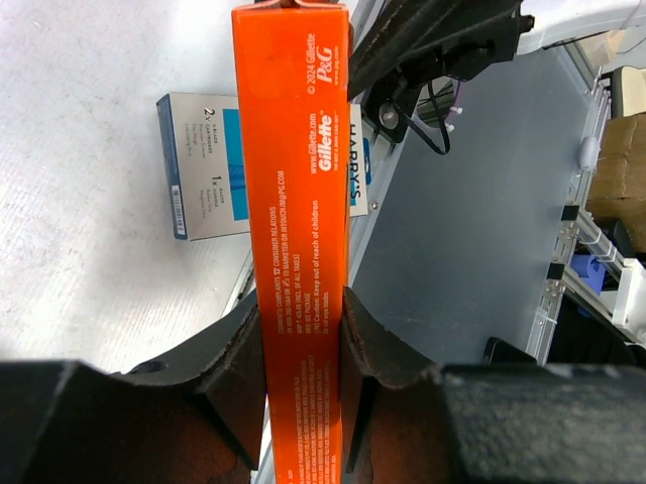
Question: Estimate, in the real 3D scene, the distance from the spot at pixel (18, 351) to the spot at pixel (510, 251).
Answer: 639 millimetres

Question: The spot at pixel (32, 38) closer than 150 millimetres to the lens? Yes or no?
Answer: No

Question: Which is at less depth: the spot at pixel (283, 235) or the spot at pixel (510, 251)?
Answer: The spot at pixel (283, 235)

